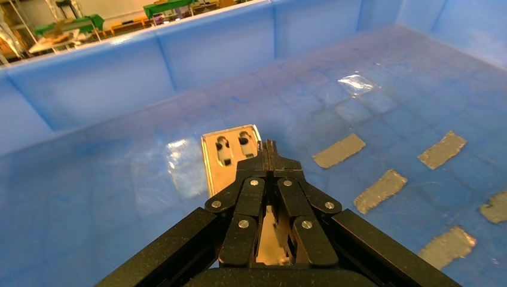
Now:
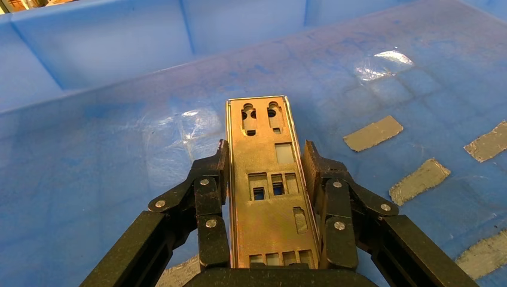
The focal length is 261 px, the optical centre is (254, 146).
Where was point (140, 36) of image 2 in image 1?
[125, 78]
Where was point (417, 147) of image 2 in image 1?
[378, 160]
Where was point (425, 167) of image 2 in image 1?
[385, 177]
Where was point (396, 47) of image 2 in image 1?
[357, 72]
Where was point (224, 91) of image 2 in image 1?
[204, 122]
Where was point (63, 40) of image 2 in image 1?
[54, 87]
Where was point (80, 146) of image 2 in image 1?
[72, 183]
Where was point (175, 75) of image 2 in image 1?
[159, 110]
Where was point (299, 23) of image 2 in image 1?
[270, 56]
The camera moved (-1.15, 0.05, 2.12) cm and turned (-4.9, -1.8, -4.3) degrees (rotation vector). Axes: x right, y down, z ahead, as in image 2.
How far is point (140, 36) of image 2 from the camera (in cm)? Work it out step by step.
Match in image 1: (125, 78)
Lens distortion: small
Without the rotation = (125, 78) rotated by (4.9, 1.8, 4.3) degrees = (138, 45)
Disparity in y = 45 − 36 = 9 px, too small to triangulate
Depth ≈ 23.0 cm
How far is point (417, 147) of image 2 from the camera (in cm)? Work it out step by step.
Match in image 1: (378, 160)
Lens distortion: small
Without the rotation = (378, 160) rotated by (4.9, 1.8, 4.3) degrees = (387, 147)
Disparity in x = 387 − 417 = -30 px
Pixels from centre = 387 − 254 = 133 px
Depth = (focal length × move right − pixels from centre × move ahead) ÷ disparity = (261 × (-1.15) − 133 × 2.12) ÷ (-30) = (-300.15 − 281.96) ÷ (-30) = -582.11 ÷ (-30) = 19.4 cm
